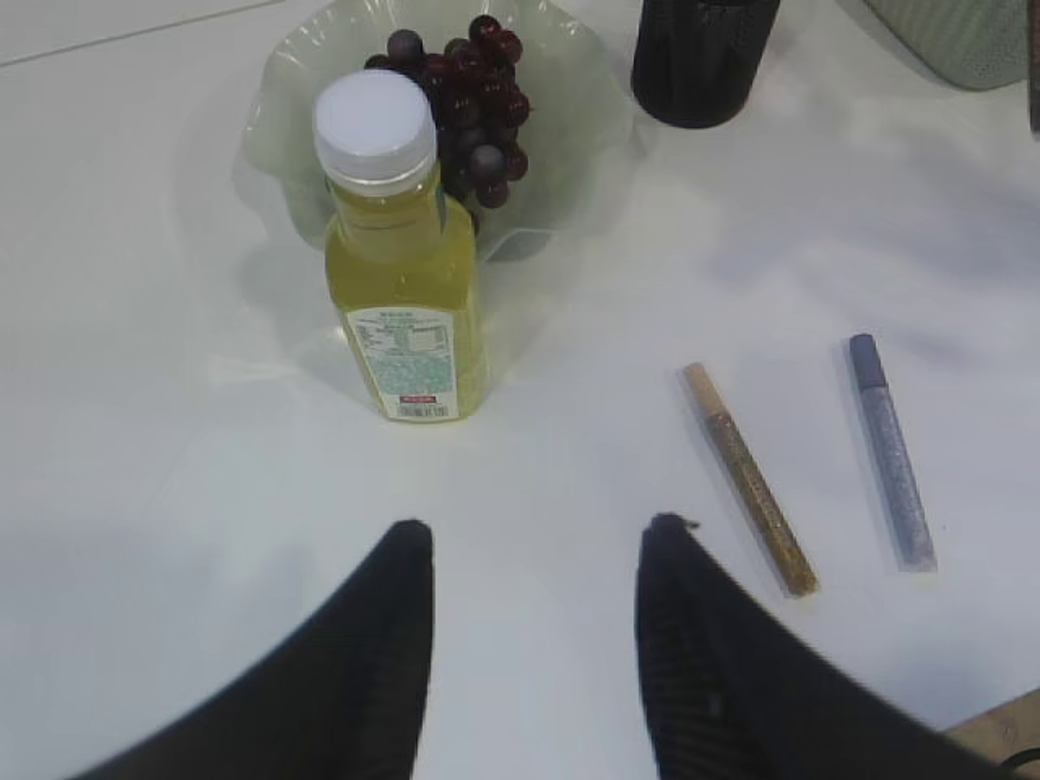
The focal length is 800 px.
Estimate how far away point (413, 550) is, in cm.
10.6
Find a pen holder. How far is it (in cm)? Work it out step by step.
Position in the image: (699, 47)
Opposite edges: (634, 64), (758, 64)
Apparent span = 758 - 634 = 124 px
Actual span ≈ 7.6 cm
Distance = focal length × actual span / apparent span = 800 × 7.6 / 124 = 49.0 cm
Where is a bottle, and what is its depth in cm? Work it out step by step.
Position in the image: (398, 244)
Opposite edges: (325, 253), (474, 239)
Apparent span = √((474 - 325)² + (253 - 239)²) = 150 px
Actual span ≈ 6.0 cm
Distance = focal length × actual span / apparent span = 800 × 6.0 / 150 = 32.0 cm
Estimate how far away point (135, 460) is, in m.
0.423
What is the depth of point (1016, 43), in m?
0.494
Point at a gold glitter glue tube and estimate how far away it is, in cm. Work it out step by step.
Position in the image: (749, 480)
Opposite edges: (691, 365), (807, 594)
Apparent span = √((807 - 691)² + (594 - 365)²) = 257 px
Actual span ≈ 13.1 cm
Distance = focal length × actual span / apparent span = 800 × 13.1 / 257 = 40.8 cm
